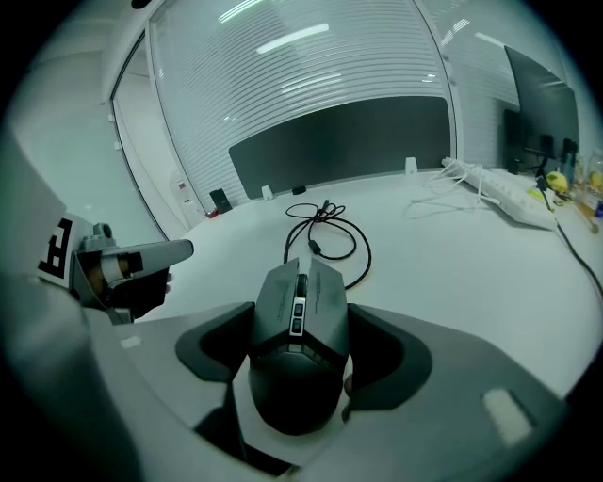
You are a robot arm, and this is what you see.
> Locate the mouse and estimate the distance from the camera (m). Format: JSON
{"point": [299, 329], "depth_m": 0.080}
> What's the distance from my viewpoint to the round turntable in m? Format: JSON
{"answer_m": null}
